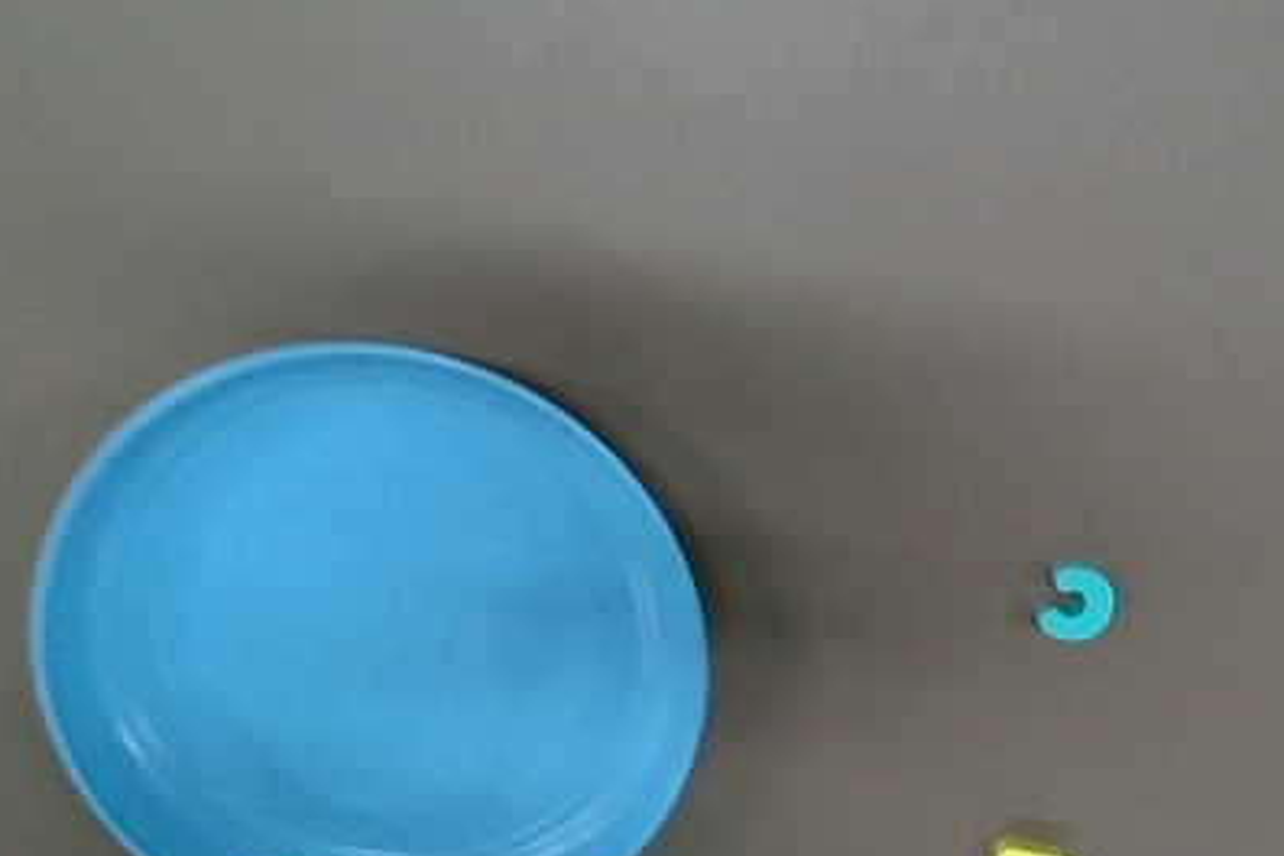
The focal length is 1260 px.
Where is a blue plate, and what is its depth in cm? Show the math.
Location: (368, 624)
Edges: (57, 519), (685, 774)
Apparent size = sqrt((685 - 57)^2 + (774 - 519)^2) = 678 px
Actual size ≈ 19.6 cm
Distance from the camera = focal length * actual size / apparent size = 1260 * 19.6 / 678 = 36.4 cm
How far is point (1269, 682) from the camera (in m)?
0.41
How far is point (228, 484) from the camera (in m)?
0.38
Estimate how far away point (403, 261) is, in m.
0.36
